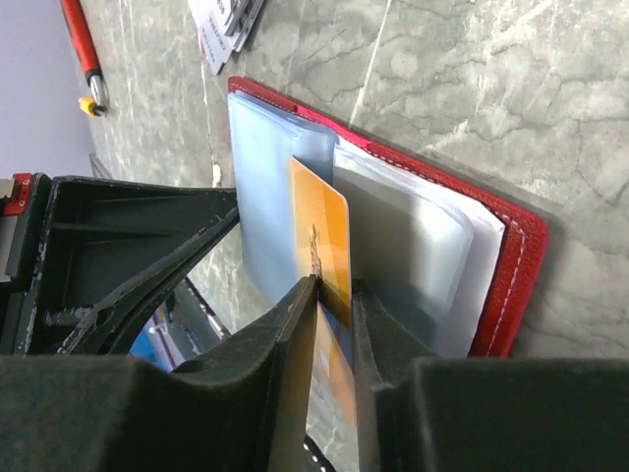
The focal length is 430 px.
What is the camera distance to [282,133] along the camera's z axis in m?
0.152

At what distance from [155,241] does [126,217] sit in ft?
0.064

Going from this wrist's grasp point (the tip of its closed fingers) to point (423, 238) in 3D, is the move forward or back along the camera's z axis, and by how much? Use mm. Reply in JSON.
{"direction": "back", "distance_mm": 33}

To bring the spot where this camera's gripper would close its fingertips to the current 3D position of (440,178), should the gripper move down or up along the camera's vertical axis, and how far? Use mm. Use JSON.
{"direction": "up", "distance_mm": 33}

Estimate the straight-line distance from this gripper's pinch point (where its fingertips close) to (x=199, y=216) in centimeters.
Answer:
8.9

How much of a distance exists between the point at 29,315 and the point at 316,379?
0.414 ft

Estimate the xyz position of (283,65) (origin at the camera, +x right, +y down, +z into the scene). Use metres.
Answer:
(-0.012, -0.066, 0.166)

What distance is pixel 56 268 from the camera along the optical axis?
187mm

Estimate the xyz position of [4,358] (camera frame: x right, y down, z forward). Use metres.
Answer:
(-0.025, 0.010, 0.036)

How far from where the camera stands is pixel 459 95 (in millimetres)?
102

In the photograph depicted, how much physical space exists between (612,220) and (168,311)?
1.485 ft

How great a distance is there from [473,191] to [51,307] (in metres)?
0.171

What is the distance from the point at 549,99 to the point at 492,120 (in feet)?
0.047

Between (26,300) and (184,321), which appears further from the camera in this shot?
(184,321)

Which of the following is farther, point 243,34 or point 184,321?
point 184,321

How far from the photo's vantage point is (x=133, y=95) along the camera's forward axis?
385 millimetres

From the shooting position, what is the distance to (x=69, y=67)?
2.167ft

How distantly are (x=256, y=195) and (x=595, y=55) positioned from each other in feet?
0.443

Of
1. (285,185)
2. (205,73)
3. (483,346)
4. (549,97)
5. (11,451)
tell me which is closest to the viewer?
(11,451)

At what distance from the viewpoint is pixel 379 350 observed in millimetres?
82

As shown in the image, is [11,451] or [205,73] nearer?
[11,451]

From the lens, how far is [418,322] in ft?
0.416

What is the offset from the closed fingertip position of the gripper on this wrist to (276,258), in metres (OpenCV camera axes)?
(-0.023, -0.008, 0.038)

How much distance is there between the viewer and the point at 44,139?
0.684m

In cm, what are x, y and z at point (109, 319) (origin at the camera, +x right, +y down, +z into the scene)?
(-8.5, 3.4, 18.4)

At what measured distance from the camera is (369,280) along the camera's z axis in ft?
0.471

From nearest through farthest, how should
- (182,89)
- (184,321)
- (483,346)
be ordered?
1. (483,346)
2. (182,89)
3. (184,321)
